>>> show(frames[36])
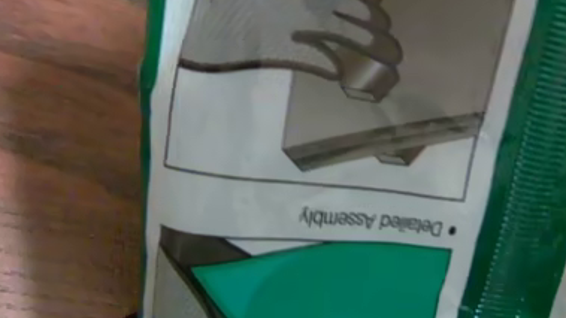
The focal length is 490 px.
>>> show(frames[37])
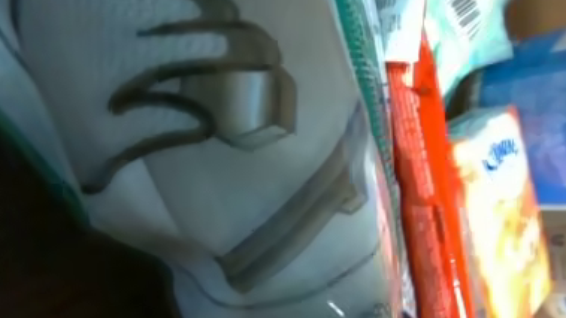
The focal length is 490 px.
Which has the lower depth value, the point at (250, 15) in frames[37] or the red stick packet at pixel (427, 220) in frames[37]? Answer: point at (250, 15) in frames[37]
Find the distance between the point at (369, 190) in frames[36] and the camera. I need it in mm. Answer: 76
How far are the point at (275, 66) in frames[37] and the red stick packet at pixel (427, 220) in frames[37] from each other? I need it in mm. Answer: 80
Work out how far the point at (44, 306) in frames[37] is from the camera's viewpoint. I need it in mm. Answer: 97
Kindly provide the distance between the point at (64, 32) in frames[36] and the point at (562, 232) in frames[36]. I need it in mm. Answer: 97
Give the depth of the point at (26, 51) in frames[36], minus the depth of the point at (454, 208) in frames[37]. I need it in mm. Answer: -39
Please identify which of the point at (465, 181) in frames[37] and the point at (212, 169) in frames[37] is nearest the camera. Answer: point at (212, 169) in frames[37]
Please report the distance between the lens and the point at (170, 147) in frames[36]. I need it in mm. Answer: 74
